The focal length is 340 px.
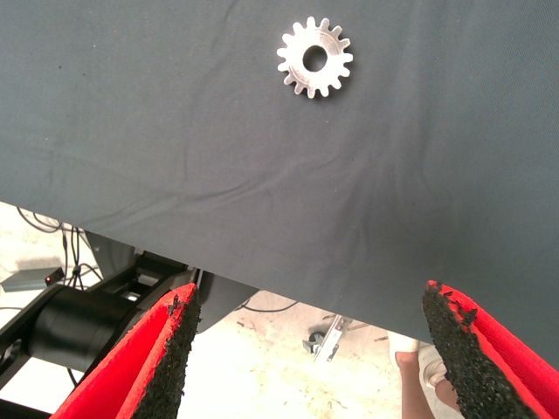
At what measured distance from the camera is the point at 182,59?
25.7cm

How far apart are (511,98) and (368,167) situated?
0.378 ft

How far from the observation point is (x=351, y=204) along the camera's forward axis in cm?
28.6

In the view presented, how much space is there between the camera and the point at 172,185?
29.1 centimetres

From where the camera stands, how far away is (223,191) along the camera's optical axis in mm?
290

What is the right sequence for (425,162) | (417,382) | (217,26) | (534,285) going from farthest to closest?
(417,382) > (534,285) > (425,162) > (217,26)

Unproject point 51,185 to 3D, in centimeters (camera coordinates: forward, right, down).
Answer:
(30.1, -21.2, -1.8)

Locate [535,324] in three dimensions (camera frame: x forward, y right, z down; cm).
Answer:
(30.8, 23.3, 11.1)

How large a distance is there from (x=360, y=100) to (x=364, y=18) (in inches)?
2.21

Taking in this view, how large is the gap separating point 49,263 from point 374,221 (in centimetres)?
163.1

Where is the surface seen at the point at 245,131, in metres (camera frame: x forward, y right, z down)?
(0.272, -0.032, -0.060)

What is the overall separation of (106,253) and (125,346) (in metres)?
1.09

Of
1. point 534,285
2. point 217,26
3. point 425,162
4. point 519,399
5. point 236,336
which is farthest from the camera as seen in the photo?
point 236,336

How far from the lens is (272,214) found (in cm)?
29.4

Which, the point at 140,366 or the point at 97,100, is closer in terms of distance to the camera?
the point at 140,366

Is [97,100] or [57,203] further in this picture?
[57,203]

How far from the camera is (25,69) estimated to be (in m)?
0.27

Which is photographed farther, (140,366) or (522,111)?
(522,111)

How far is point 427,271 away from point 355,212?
8.6 cm

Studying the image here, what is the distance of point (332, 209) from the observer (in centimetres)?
28.9

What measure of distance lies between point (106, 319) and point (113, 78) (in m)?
0.44

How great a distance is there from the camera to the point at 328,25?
0.761ft

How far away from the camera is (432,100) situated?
253 millimetres
